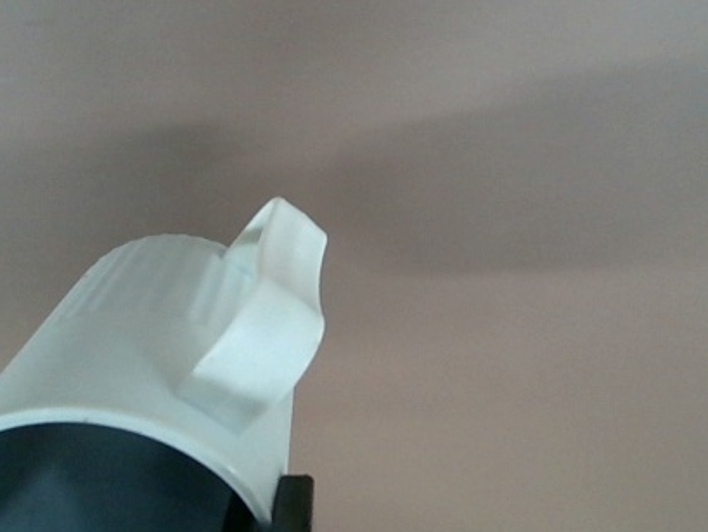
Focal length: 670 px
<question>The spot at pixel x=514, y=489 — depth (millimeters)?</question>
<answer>420</answer>
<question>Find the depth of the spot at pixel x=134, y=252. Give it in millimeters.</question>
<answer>189</answer>
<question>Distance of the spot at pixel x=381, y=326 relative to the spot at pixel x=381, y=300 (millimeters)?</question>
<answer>17</answer>
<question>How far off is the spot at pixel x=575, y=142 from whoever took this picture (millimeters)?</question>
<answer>296</answer>
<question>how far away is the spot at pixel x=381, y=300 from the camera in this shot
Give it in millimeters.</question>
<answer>350</answer>
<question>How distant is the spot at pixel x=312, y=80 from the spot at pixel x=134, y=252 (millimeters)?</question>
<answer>134</answer>
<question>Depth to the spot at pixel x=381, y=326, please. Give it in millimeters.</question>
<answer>359</answer>
